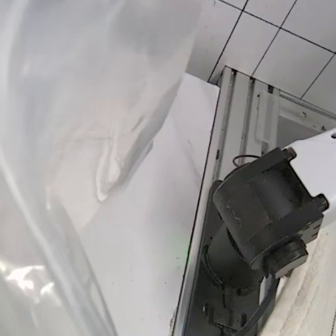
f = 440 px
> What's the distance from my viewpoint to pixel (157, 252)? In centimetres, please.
44.8 centimetres
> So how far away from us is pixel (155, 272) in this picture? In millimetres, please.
436 millimetres
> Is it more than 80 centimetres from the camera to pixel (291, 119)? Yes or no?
no
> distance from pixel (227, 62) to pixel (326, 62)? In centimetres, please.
13.2 centimetres
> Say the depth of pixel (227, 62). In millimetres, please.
643 millimetres
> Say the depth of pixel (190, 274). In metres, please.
0.447 metres
